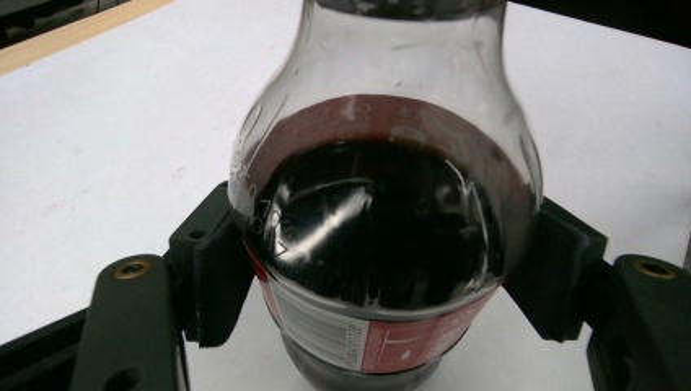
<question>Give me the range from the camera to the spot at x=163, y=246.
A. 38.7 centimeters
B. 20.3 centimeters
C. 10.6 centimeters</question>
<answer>B</answer>
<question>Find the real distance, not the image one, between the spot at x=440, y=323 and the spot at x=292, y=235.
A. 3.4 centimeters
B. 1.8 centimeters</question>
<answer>A</answer>
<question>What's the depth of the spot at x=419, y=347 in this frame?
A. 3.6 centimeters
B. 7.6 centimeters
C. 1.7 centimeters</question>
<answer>B</answer>
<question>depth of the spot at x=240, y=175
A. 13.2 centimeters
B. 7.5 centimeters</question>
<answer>B</answer>
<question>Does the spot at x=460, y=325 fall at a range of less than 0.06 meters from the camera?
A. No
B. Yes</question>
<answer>A</answer>
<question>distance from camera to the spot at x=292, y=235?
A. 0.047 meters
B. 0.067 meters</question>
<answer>B</answer>
